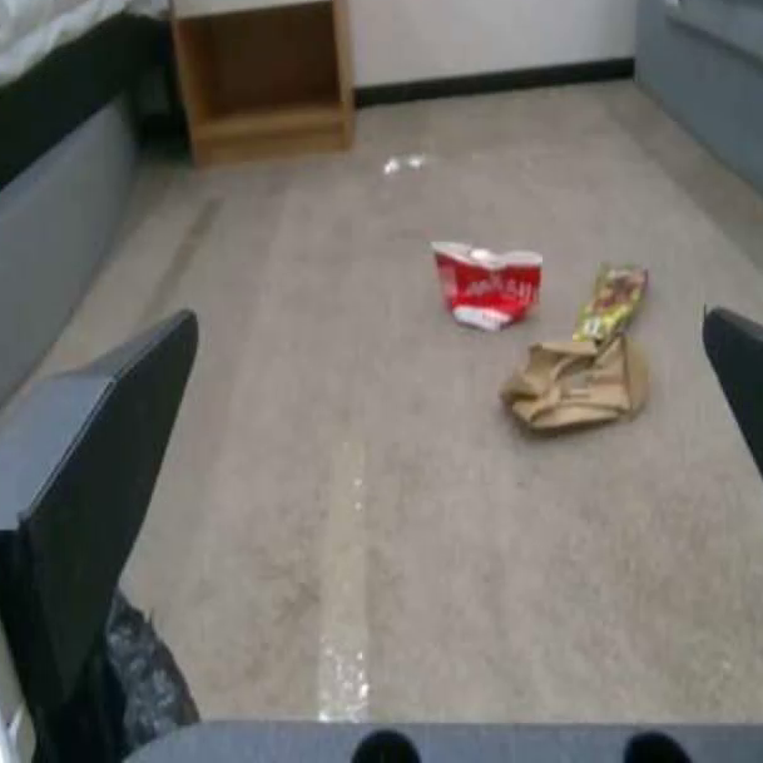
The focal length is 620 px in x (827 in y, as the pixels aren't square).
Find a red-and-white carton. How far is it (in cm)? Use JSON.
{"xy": [489, 285], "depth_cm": 88.7}
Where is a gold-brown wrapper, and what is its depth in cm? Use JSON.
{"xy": [613, 302], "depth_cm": 87.3}
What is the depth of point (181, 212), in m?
1.332
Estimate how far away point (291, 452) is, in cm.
72.8
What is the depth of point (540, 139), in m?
1.477
